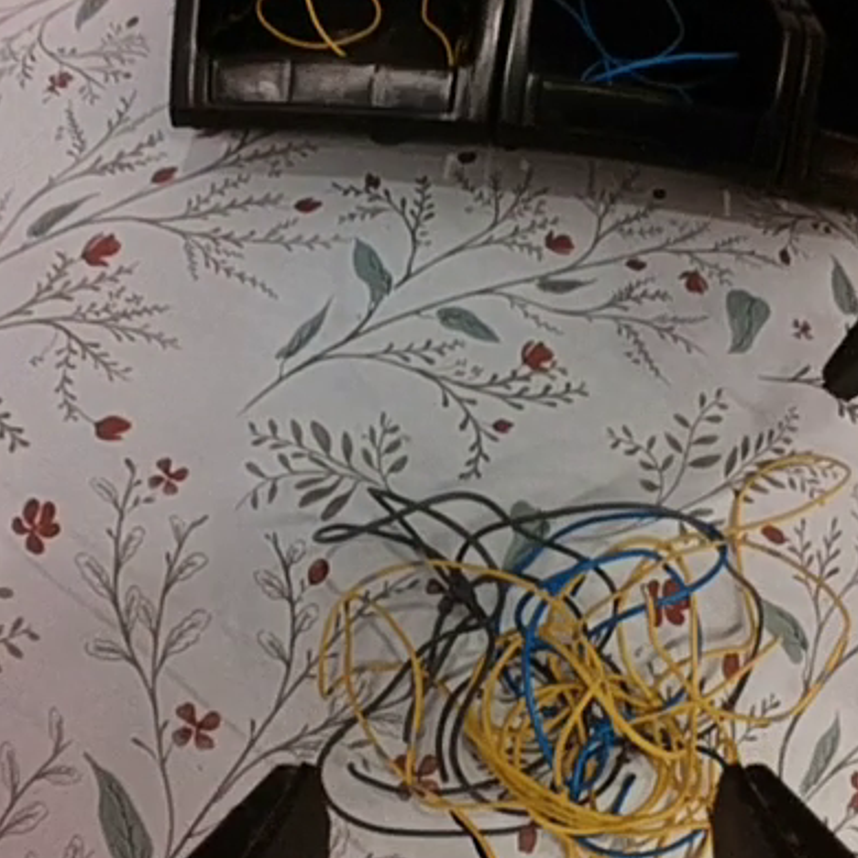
**Question:** Give the lateral move that would center the gripper on the black plastic three-bin tray seen at (837, 102). In centimetres, please. Use a full sentence.
**Answer:** Measured sideways from the fingers, the position of the black plastic three-bin tray seen at (837, 102) is 17.7 cm right.

**Question:** For the black plastic three-bin tray seen at (837, 102), give the up-or-down offset from the gripper's boresight in the wrist image. In centimetres, please. Use a full sentence.
**Answer:** In the wrist view, the vertical jog that puts the tool tip in line with the black plastic three-bin tray seen at (837, 102) is 9.1 cm up.

**Question:** How much reach is still needed along the approach axis to get level with the black plastic three-bin tray seen at (837, 102) in centimetres? Use a full sentence.
**Answer:** For the fingertips to be even with the black plastic three-bin tray seen at (837, 102), the arm must advance 35.0 cm.

